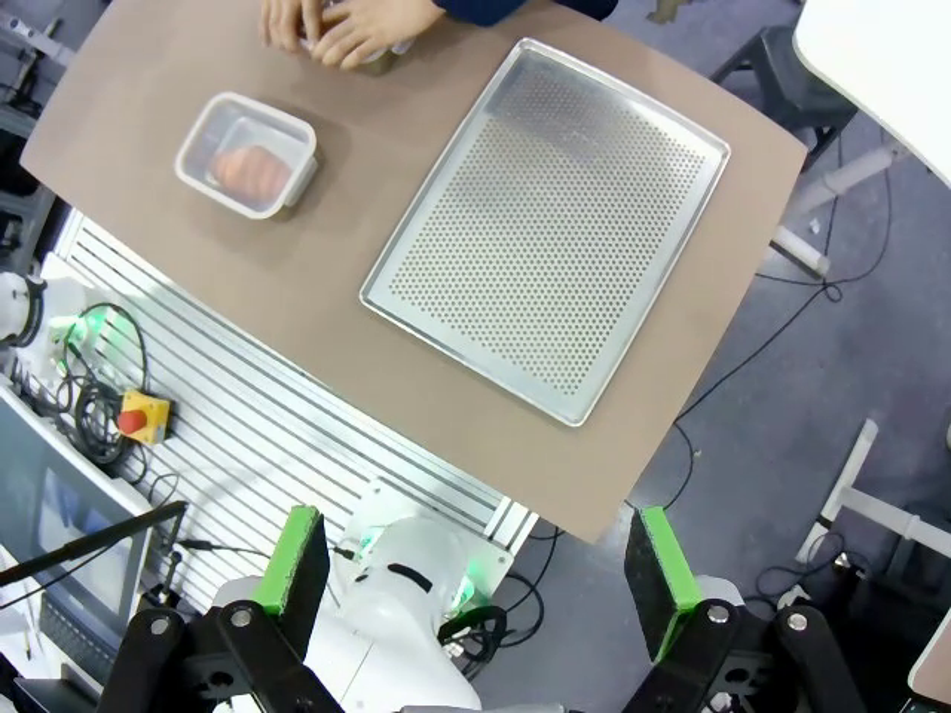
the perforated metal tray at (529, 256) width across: 0.31 meters
